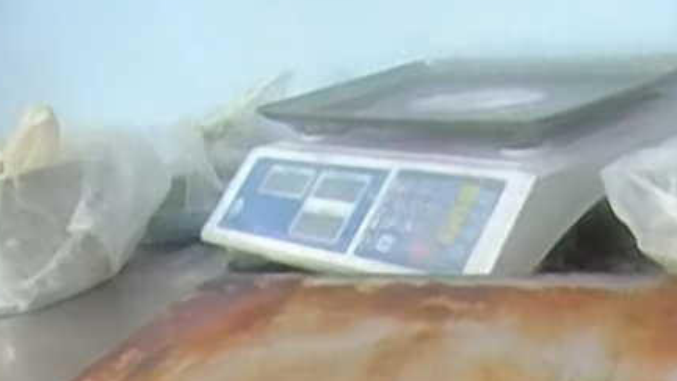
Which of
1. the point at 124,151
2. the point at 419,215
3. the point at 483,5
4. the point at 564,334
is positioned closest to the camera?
the point at 564,334

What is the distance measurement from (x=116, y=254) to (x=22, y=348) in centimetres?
11.9

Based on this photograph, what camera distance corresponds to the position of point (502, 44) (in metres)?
1.30

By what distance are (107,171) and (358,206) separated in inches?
9.64

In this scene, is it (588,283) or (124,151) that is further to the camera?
(124,151)

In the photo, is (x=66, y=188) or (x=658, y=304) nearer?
(x=658, y=304)

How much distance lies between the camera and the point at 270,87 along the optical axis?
1.08 m

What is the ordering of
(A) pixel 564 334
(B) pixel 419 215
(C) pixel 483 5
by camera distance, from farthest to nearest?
(C) pixel 483 5
(B) pixel 419 215
(A) pixel 564 334

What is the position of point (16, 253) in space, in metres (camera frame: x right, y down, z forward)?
(-0.275, 0.054, 0.822)

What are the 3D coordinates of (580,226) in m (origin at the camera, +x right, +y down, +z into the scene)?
(0.171, 0.025, 0.681)

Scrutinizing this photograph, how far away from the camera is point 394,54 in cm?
120.7

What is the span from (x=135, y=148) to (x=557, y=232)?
0.42 metres

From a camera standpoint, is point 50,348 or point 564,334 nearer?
point 564,334

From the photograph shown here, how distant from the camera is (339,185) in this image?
78.4cm

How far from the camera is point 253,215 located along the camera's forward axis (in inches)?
33.84

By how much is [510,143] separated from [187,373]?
1.021 feet

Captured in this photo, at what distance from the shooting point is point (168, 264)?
89.7cm

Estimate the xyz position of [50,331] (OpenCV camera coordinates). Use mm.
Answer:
(-249, 122, 832)

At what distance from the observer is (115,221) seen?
86.5 cm

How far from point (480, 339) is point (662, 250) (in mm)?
121

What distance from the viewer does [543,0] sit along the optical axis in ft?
4.22

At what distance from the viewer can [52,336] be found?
83.3cm

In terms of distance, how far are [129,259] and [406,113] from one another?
30.2 cm
